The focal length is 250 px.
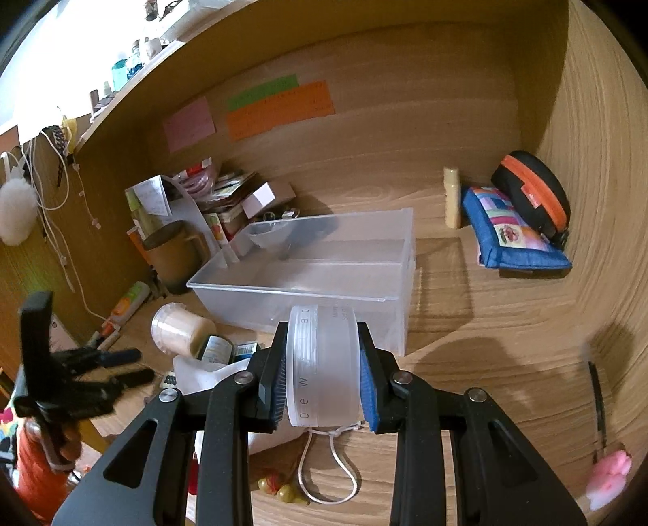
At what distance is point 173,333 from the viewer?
24.5 centimetres

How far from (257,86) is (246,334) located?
0.407 m

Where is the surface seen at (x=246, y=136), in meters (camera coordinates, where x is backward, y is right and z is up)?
(-0.412, -0.139, 0.251)

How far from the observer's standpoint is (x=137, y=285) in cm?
42.9

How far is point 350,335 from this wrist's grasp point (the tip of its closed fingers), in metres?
0.034

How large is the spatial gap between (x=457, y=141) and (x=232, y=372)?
0.430 meters

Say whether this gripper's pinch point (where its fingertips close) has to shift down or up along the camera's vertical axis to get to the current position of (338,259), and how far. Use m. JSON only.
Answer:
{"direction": "up", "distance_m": 0.053}

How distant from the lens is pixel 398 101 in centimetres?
31.2

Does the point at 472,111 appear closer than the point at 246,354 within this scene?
No

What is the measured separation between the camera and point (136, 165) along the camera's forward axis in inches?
17.40

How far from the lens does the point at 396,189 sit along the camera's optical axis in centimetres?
40.3

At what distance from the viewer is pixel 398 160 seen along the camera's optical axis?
1.221ft

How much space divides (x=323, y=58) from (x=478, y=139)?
0.920 ft

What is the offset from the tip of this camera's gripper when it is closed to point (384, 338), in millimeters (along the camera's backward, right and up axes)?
(-86, 58, -25)

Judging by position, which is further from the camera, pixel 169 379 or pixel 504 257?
pixel 169 379

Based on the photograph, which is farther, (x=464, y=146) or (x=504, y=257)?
(x=464, y=146)

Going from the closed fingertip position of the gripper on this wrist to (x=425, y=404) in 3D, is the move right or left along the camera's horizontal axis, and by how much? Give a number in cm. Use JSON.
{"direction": "right", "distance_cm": 2.9}

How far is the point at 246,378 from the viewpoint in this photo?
73 mm

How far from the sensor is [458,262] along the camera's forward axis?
30.4cm

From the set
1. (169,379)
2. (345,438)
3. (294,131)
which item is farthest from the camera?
(294,131)

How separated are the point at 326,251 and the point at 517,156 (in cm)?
32.0

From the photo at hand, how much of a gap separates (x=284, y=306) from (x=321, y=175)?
0.281m

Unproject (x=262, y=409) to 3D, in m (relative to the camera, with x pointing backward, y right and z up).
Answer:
(-0.064, -0.017, -0.041)

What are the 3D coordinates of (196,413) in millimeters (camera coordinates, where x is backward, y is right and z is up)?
(-60, -38, -44)

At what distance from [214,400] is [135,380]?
20.8 cm

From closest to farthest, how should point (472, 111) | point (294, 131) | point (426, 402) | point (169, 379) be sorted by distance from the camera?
point (426, 402) < point (169, 379) < point (472, 111) < point (294, 131)

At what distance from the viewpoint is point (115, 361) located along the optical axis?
0.663ft
